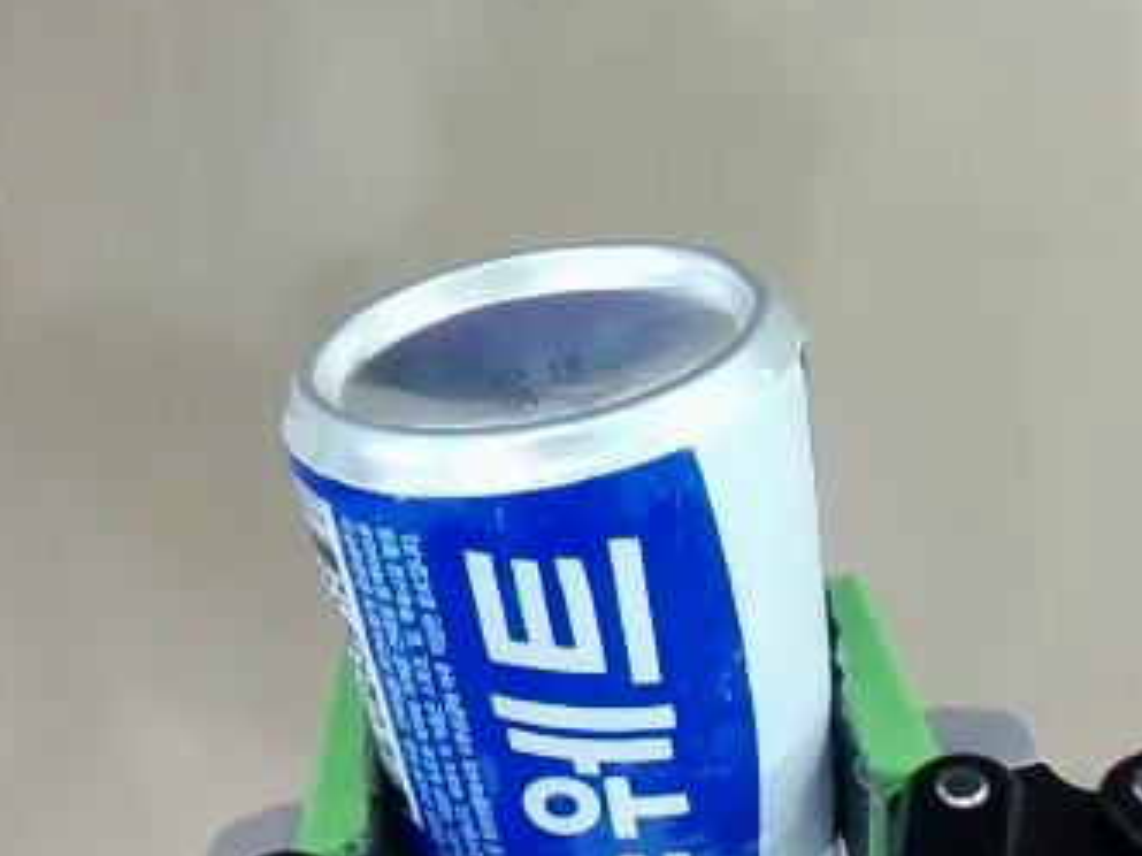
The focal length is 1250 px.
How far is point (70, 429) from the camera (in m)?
0.37
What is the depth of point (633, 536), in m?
0.10
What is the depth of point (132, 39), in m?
0.35
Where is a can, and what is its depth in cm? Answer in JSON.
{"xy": [588, 695], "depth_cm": 10.7}
